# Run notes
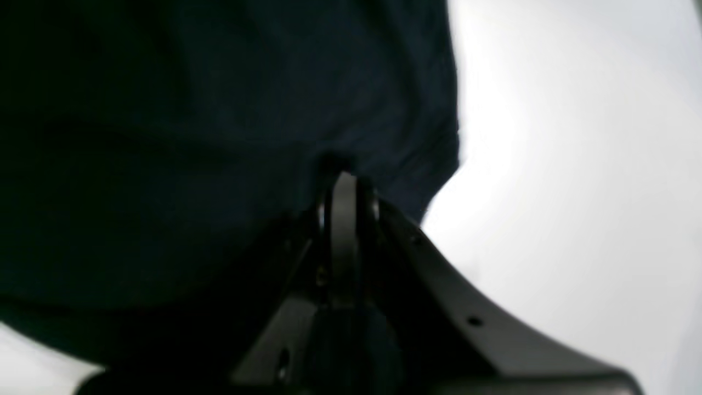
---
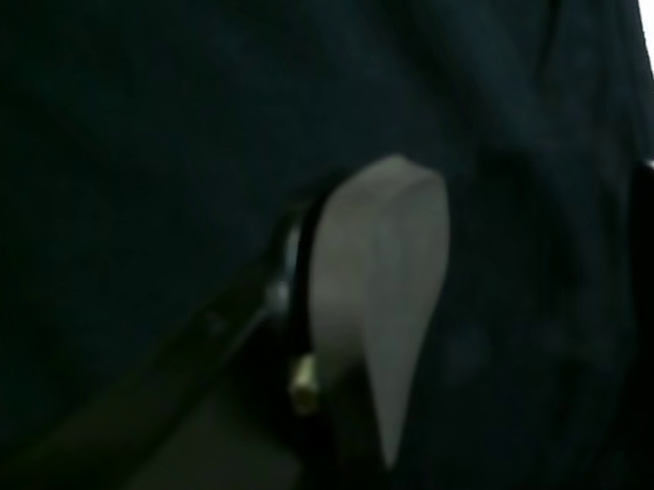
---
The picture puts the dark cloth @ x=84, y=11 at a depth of 0.230 metres.
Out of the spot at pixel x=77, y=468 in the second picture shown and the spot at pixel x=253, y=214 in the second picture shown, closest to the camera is the spot at pixel x=77, y=468 in the second picture shown.
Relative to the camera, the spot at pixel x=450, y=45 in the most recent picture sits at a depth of 0.215 metres.
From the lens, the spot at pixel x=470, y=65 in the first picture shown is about 0.229 metres away.
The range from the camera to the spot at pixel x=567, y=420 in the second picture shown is 0.198 metres.
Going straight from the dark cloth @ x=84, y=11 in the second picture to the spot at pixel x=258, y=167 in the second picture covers 0.070 metres.
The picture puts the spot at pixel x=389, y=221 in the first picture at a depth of 0.087 metres.
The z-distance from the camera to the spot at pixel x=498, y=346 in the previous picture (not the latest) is 0.048 metres.
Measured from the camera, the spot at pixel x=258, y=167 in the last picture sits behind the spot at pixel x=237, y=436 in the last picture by 0.139 metres.
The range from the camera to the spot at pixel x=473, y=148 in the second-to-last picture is 0.217 metres.
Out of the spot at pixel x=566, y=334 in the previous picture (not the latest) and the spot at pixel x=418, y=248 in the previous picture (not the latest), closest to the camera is the spot at pixel x=418, y=248 in the previous picture (not the latest).
